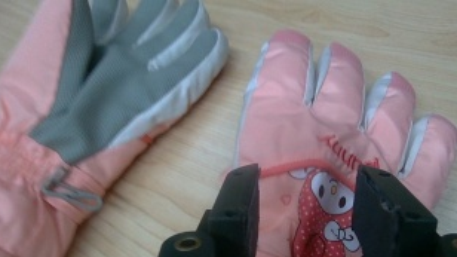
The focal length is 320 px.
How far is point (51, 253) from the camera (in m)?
0.15
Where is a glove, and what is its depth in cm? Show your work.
Location: (101, 80)
Opposite edges: (5, 70), (123, 169)
Apparent size = sqrt((123 - 5)^2 + (169 - 70)^2) = 154 px
Actual size: about 8.8 cm
Depth = focal length * actual size / apparent size = 320 * 8.8 / 154 = 18.3 cm
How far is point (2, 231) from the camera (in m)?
0.14
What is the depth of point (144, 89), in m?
0.19
